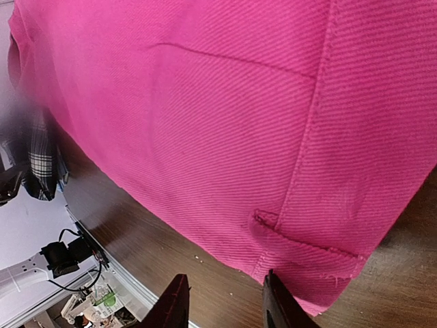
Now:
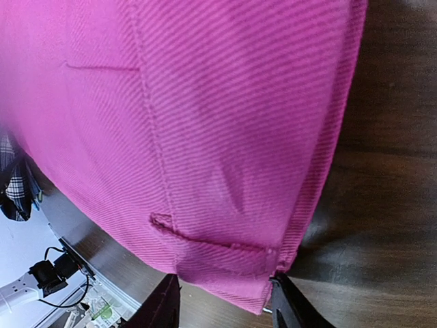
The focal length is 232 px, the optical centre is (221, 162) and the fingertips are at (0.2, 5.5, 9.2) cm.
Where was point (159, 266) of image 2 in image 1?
[233, 263]
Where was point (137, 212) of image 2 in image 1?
[229, 207]
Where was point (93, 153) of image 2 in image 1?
[185, 143]
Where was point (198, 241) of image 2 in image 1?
[298, 242]
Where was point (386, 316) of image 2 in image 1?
[412, 317]
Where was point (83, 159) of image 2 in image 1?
[162, 148]
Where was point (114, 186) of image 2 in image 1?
[201, 179]
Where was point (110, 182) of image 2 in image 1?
[196, 175]
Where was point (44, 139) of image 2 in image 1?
[100, 120]
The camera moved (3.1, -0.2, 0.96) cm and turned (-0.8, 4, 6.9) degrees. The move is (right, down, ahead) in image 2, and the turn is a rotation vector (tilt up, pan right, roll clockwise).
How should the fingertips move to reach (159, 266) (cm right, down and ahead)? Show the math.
Same point in image 1: (233, 263)
Lens distortion: too large to triangulate
Depth by eye ≈ 11.4 cm
Right of the camera ≈ -3.4 cm
Down from the camera ≈ 5.6 cm
From the fingertips = (right, down, depth) − fingertips = (-3.4, 5.6, 11.4) − (0.2, 5.5, 9.2) = (-3.6, 0.1, 2.2) cm
Is that point where the fingertips would close? no
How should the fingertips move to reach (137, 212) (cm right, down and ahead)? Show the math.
Same point in image 1: (229, 207)
Lens distortion: small
With the camera's turn undone = (229, 207) rotated by (0.8, -4, -6.9) degrees = (218, 203)
Parallax in x = 218 − 137 = 81 px
Pixels from centre = 218 − 221 = -3 px
Depth = (focal length × move right − pixels from centre × move ahead) ÷ parallax = (232 × 3.1 − (-3) × 0.96) ÷ 81 = (719.2 − (-2.88)) ÷ 81 = 722.08 ÷ 81 = 8.9 cm
Right of the camera ≈ -3.4 cm
Down from the camera ≈ 2.0 cm
From the fingertips = (right, down, depth) − fingertips = (-3.4, 2.0, 8.9) − (0.2, 5.5, 9.2) = (-3.6, -3.5, -0.3) cm
Is that point where the fingertips would close? no
